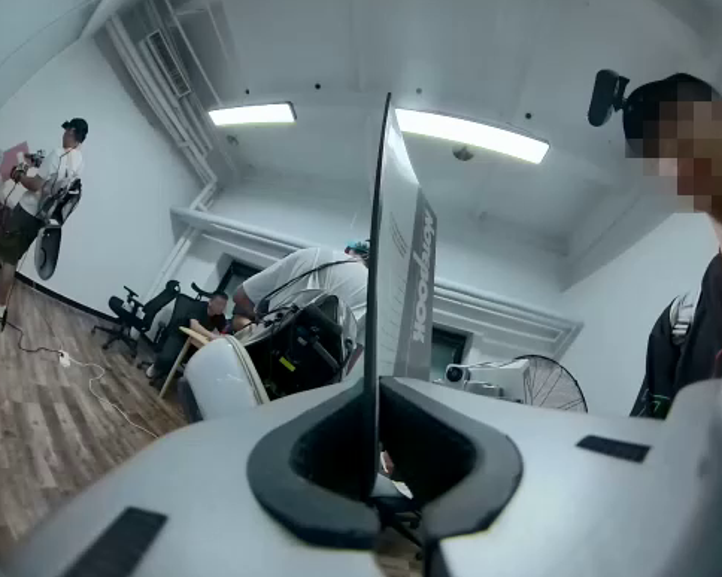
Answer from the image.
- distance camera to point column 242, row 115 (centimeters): 168.3
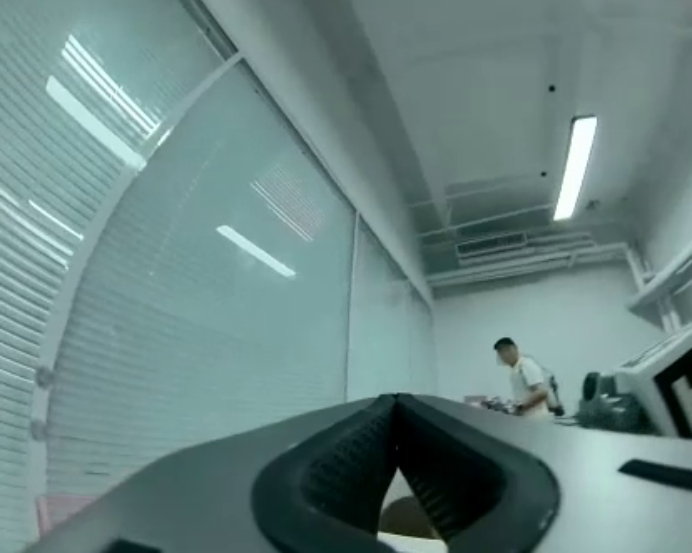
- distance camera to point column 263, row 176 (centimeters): 94.8
